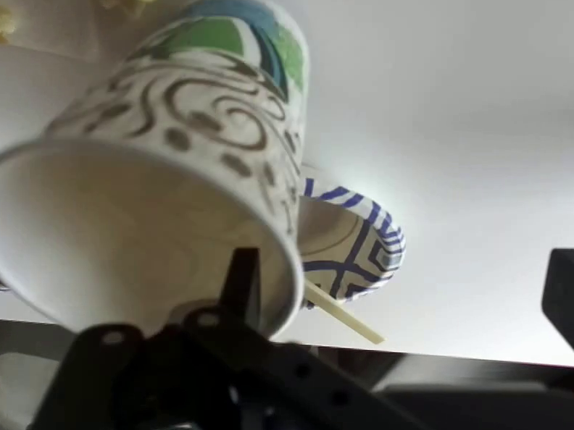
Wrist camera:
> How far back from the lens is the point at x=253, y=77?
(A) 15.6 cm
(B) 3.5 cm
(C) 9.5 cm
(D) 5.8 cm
(A) 15.6 cm
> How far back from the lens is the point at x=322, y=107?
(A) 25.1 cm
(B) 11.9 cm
(A) 25.1 cm
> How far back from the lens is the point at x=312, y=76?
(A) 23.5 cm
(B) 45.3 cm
(A) 23.5 cm
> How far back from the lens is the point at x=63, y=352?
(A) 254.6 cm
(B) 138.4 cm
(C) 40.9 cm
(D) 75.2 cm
(B) 138.4 cm
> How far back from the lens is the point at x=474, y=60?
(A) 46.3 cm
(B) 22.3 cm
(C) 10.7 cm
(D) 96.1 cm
(B) 22.3 cm
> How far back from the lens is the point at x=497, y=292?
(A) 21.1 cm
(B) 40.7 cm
(B) 40.7 cm
